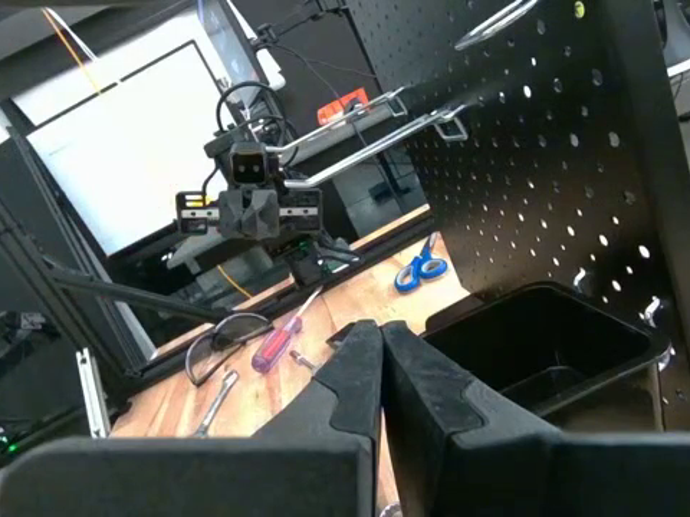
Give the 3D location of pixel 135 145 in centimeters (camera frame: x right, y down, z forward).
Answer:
(-127.0, -68.5, 280.9)

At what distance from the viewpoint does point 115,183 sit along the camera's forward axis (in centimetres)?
282.8

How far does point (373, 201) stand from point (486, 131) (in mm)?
882

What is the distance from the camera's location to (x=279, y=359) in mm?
613

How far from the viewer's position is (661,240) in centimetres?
19.6

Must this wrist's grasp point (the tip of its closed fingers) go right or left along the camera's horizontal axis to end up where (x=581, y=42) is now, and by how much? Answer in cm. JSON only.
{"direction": "right", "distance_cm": 8.9}

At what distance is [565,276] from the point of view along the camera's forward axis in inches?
11.22

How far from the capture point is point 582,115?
0.213 m

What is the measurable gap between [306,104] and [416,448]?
157.2 centimetres

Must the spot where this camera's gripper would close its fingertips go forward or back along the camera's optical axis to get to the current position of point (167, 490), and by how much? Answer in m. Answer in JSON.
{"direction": "back", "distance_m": 0.074}

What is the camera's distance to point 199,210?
58.9 centimetres

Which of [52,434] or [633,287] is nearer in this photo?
[633,287]

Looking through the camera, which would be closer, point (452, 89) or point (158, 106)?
point (452, 89)

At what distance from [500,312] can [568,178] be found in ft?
0.267

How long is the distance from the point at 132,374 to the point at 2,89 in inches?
116.19

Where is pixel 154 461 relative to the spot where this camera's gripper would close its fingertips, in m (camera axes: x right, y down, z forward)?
(-0.023, -0.004, -0.075)

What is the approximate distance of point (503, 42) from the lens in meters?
0.243

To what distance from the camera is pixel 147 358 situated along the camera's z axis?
877 millimetres

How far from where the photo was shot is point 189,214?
1.931ft

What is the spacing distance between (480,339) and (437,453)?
0.218m

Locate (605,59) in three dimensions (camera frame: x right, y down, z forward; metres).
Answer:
(0.103, -0.079, 0.184)

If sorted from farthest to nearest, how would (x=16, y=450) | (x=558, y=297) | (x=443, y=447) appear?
(x=16, y=450) > (x=558, y=297) > (x=443, y=447)

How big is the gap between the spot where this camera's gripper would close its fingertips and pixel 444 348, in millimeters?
169

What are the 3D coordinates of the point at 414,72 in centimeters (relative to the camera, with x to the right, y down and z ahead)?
(5.6, -14.9, 37.3)

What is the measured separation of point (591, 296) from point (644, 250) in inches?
2.34

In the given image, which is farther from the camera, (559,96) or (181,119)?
(181,119)

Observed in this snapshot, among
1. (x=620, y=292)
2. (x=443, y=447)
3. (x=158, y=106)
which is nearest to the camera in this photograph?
(x=443, y=447)
